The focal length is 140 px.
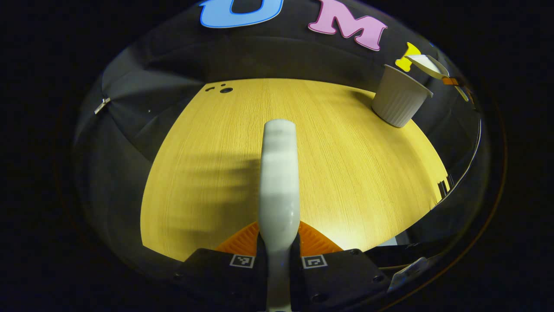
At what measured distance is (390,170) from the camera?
0.936 feet

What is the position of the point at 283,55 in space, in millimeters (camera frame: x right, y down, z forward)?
(30, -496, 434)

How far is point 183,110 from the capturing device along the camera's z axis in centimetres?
39.8

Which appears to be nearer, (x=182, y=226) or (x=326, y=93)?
(x=182, y=226)

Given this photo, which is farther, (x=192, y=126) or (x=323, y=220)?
(x=192, y=126)

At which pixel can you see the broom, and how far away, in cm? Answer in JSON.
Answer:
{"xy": [279, 173], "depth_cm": 12.0}

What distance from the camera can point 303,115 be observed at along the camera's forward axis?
0.395 meters

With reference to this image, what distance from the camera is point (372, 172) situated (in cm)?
28.1

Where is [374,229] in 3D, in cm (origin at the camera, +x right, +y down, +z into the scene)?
(20.0, 16.5, 19.5)

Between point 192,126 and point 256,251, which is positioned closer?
point 256,251

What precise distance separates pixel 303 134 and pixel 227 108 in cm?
26.2

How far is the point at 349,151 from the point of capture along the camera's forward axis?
12.45 inches

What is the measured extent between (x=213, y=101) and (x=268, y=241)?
1.680 feet

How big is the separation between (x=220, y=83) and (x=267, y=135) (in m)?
0.606

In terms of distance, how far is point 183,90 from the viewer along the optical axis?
0.478m

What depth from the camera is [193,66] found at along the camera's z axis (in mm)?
404

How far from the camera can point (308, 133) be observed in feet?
1.134

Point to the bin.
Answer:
[398, 99]

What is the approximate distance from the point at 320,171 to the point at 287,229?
203 mm
